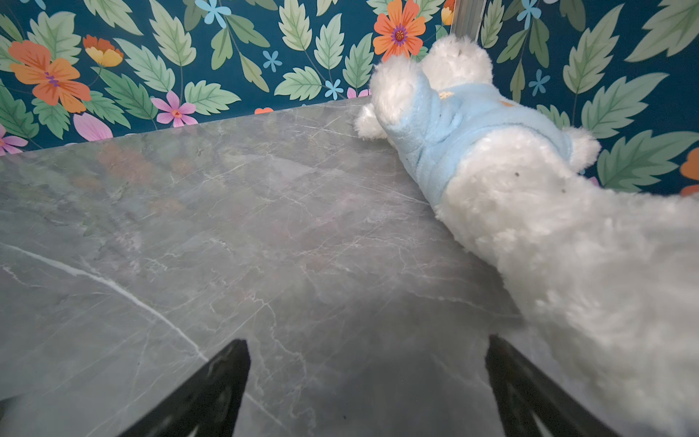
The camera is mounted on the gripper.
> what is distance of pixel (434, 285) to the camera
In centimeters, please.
I'd say 19.5 cm.
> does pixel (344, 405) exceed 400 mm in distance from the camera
No.
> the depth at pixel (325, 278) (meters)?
Depth: 0.203 m.
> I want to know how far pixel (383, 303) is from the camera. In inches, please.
Looks like 7.4 in.
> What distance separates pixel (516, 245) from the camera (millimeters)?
Depth: 119 mm.
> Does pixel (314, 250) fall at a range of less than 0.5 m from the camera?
Yes.
